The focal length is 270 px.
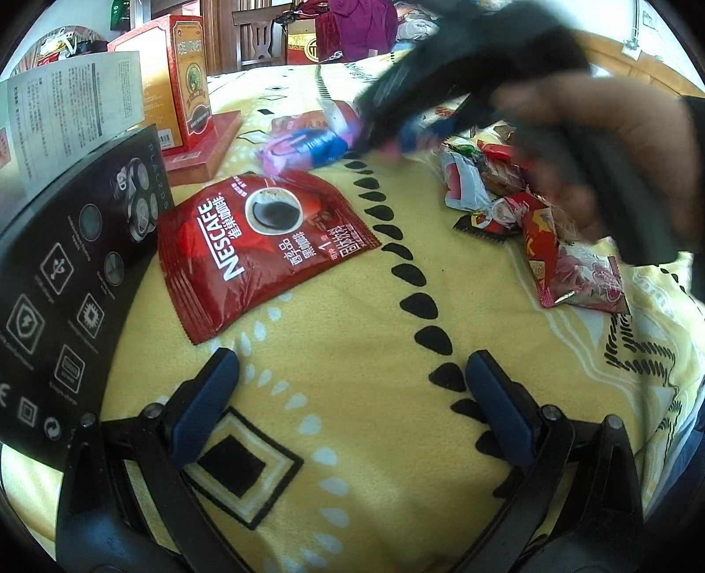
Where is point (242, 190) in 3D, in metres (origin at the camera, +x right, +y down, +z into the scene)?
(-0.058, -0.050, 0.135)

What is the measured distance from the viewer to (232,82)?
535 millimetres

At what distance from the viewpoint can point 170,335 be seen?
9.9 centimetres

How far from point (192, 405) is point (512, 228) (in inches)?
7.47

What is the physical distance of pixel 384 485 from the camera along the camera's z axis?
0.06m

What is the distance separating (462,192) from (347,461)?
173 mm

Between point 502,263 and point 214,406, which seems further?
point 502,263

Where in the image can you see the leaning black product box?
(66, 265)

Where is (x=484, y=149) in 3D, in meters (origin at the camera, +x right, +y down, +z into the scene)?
(0.128, -0.122, 0.208)

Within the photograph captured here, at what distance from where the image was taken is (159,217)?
5.46 inches

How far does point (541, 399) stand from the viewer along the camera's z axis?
0.07 metres

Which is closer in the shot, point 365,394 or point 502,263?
point 365,394

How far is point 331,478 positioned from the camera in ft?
0.21

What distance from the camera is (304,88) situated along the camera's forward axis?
0.43m

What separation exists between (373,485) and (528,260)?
0.15 m

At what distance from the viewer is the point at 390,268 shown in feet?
0.43

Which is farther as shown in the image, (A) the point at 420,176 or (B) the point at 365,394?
(A) the point at 420,176

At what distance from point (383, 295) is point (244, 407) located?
74 millimetres
